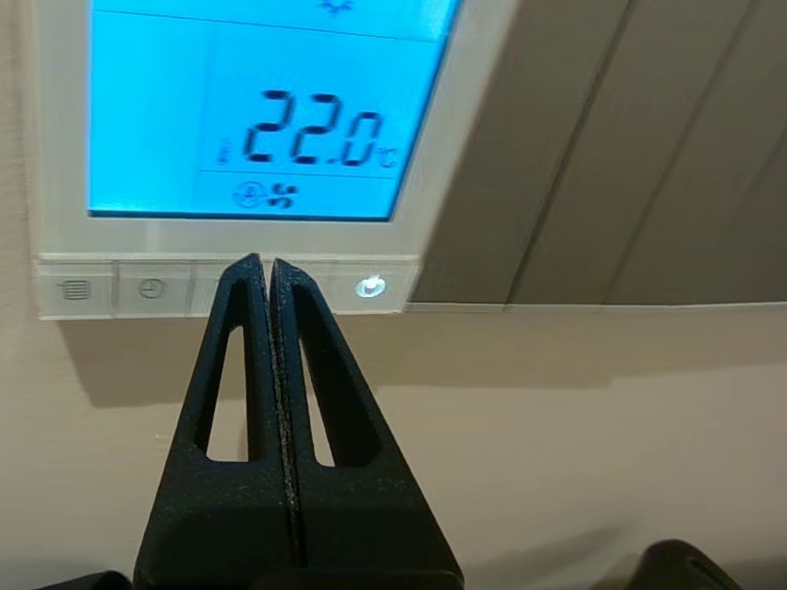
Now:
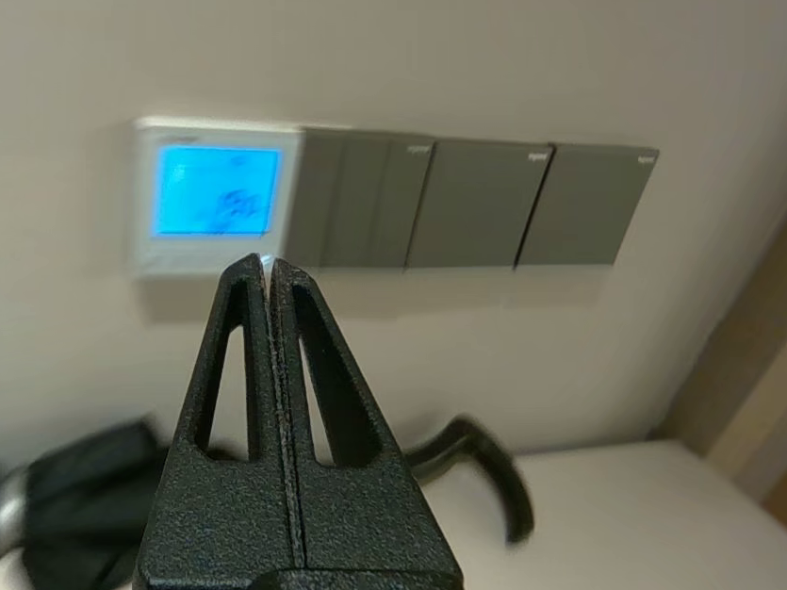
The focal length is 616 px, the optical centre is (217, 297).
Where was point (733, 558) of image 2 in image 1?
out of view
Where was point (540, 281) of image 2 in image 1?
out of view
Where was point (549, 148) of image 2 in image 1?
out of view
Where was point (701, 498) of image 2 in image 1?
out of view
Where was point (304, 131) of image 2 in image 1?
out of view
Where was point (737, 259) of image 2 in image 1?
out of view
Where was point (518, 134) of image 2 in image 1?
out of view
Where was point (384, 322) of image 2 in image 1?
[577, 396]
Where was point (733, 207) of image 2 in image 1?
out of view
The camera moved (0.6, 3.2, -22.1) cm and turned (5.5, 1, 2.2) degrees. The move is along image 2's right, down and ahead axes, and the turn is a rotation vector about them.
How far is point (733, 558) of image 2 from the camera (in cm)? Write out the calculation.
In image 1: out of view, so can't triangulate
Depth ~ 44.2 cm
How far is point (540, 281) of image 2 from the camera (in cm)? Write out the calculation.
In image 1: out of view, so can't triangulate
Depth ~ 44.3 cm
